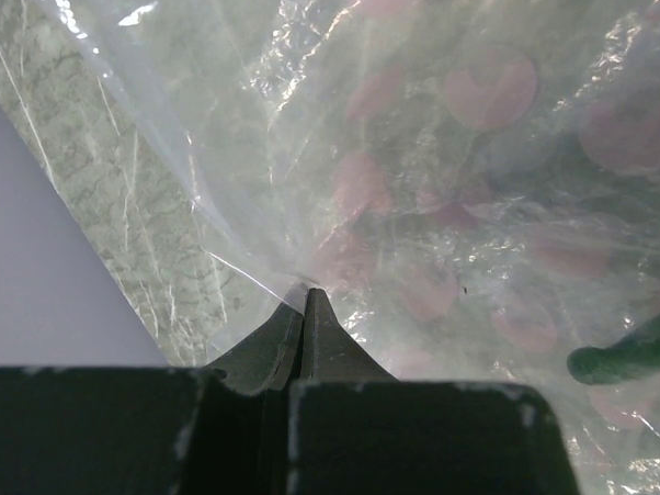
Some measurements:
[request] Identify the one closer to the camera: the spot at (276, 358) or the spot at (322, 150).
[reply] That would be the spot at (276, 358).
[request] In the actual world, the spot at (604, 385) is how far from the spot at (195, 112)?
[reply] roughly 0.207 metres
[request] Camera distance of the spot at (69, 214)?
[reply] 0.318 metres from the camera.
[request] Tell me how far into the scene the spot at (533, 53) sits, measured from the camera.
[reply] 0.124 metres from the camera.
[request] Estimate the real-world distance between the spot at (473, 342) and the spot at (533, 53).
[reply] Estimated: 0.116 metres.
